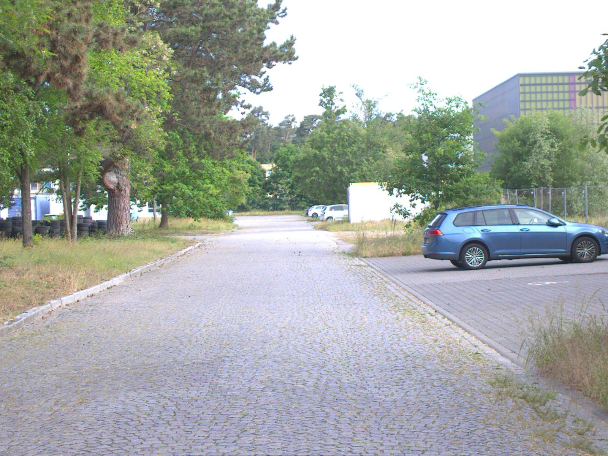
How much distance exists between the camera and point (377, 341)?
15267 millimetres

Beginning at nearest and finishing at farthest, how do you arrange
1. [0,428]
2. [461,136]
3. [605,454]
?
[605,454], [0,428], [461,136]

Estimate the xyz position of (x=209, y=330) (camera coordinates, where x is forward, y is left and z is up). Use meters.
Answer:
(16.61, 1.21, -1.30)

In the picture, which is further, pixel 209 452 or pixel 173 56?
pixel 173 56

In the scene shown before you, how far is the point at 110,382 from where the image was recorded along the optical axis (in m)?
11.7

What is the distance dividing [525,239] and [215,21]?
1914 centimetres

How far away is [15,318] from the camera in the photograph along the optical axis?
18142 mm

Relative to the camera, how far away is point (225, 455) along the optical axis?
26.7 feet

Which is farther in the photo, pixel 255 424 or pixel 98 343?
pixel 98 343

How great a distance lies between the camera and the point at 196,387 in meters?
11.2

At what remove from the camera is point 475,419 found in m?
9.45

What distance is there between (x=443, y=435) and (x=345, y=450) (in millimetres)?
911

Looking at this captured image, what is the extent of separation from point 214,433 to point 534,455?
2.21 m

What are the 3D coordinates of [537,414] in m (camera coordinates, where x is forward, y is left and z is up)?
(9.77, -1.75, -1.39)

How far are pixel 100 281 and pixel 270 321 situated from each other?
9269 millimetres

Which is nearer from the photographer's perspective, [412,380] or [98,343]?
[412,380]

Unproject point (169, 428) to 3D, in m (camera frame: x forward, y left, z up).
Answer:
(9.04, 0.93, -1.38)

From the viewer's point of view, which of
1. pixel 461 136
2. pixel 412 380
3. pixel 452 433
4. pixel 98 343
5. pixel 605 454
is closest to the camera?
pixel 605 454

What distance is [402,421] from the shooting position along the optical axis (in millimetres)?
9352

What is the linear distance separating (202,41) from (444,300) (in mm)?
24208

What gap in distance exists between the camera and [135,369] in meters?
12.7

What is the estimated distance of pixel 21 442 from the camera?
8.73 m

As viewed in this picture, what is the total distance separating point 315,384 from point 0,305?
9.73m
